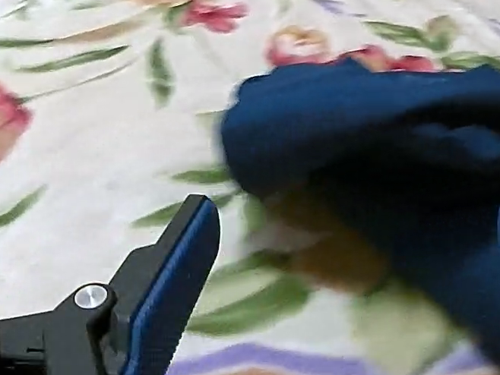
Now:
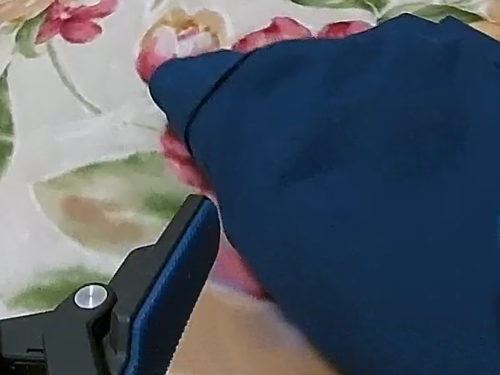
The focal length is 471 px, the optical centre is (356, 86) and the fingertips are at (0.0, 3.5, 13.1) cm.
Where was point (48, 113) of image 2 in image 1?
[201, 74]
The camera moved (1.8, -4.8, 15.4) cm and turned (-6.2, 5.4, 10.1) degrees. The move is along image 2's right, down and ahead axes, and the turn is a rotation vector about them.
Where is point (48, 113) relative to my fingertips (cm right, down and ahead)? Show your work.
Match in image 1: (201, 74)
Lens distortion: too large to triangulate
Depth by eye: about 28.4 cm
Right of the camera: about -22.1 cm
Down from the camera: about 2.0 cm
Offset = (right, down, depth) - fingertips = (-22.1, 2.0, 28.4) - (0.0, 3.5, 13.1) = (-22.1, -1.5, 15.3) cm
Between the fingers? no
